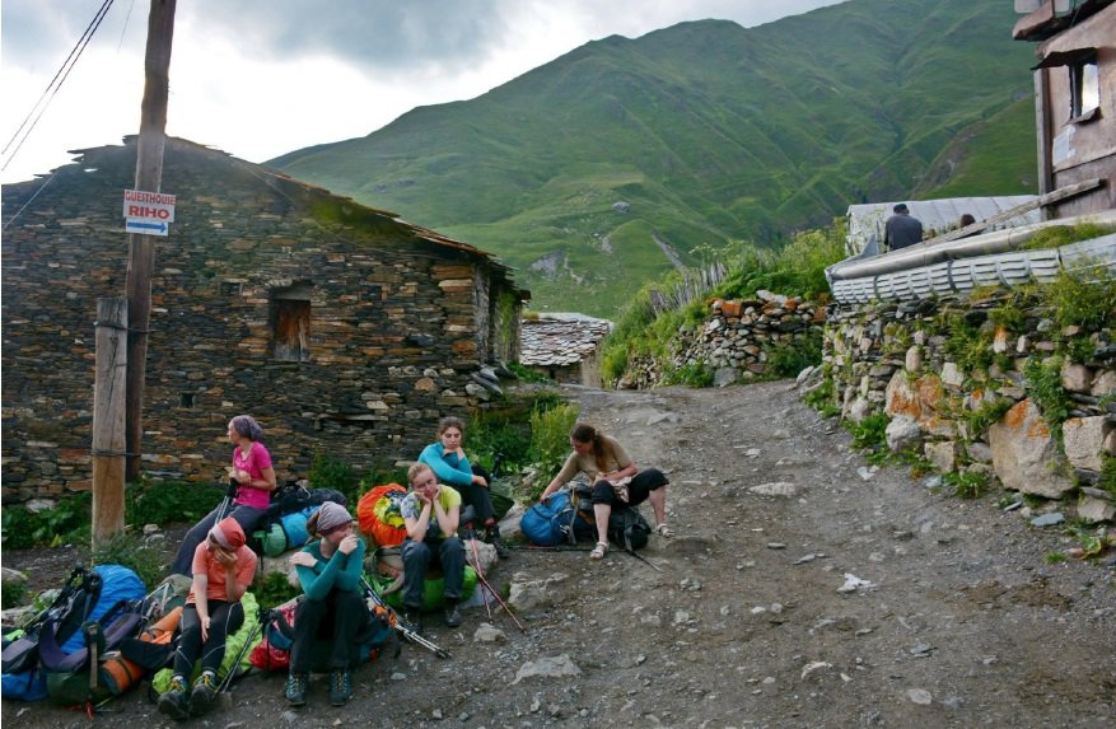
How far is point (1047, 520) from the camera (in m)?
5.648
